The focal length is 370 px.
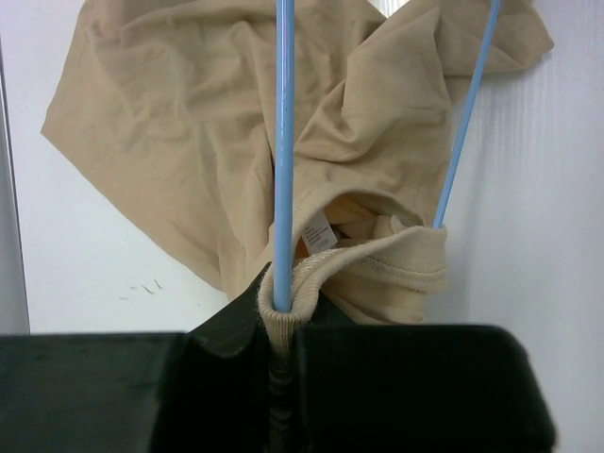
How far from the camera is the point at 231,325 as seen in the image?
3.34 inches

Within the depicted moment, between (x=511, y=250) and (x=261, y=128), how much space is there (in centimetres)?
23.2

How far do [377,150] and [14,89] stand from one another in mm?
478

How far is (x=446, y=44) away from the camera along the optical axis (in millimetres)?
264

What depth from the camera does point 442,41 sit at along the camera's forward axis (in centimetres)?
26.4

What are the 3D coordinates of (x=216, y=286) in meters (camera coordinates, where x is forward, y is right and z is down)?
(0.382, -0.092, 0.061)

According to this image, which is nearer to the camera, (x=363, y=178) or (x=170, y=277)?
(x=363, y=178)

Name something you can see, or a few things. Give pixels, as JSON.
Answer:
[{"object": "light-blue wire hanger", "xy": [282, 142]}]

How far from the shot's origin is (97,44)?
382 millimetres

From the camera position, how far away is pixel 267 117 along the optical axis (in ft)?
1.03

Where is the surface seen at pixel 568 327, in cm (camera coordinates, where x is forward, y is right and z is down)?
(27.8, 20.0, 7.6)

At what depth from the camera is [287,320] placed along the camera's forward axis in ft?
0.29

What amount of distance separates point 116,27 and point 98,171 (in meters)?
0.15

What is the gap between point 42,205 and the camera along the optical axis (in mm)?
470

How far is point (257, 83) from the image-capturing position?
1.086 ft

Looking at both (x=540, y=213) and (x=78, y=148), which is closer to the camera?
(x=540, y=213)

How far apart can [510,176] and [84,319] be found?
1.628 feet

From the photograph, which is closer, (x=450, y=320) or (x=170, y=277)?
(x=450, y=320)
